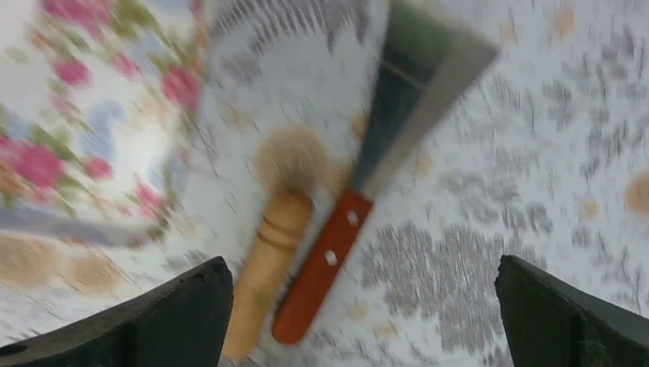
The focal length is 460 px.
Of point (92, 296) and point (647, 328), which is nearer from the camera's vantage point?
point (647, 328)

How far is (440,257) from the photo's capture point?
33.1cm

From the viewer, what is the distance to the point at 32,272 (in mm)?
292

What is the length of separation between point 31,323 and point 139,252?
0.082 metres

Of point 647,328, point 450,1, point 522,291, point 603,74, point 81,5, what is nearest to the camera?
point 647,328

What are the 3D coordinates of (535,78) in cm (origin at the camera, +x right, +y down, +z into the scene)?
(14.2, -7.1, 30.3)

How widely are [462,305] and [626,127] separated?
7.10 inches

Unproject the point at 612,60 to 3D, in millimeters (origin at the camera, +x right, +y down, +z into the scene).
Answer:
(200, -86, 308)

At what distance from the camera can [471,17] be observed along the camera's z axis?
0.287m

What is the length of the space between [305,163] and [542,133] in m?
0.168

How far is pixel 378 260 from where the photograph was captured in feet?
1.062

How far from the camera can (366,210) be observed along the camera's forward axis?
29.9 cm

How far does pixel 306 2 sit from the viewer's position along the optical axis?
272 mm

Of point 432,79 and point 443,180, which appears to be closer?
point 432,79

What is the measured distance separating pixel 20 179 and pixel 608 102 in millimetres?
380

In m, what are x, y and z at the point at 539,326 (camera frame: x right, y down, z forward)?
(0.053, 0.035, 0.107)

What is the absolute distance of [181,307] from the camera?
11.2 cm

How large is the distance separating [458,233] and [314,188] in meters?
0.111

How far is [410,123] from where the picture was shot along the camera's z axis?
299 mm

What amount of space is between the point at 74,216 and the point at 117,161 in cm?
4.3

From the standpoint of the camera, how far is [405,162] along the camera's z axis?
1.003 feet

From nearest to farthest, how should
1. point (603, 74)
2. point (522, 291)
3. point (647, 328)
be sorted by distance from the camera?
point (647, 328)
point (522, 291)
point (603, 74)

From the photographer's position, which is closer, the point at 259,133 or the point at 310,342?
the point at 259,133
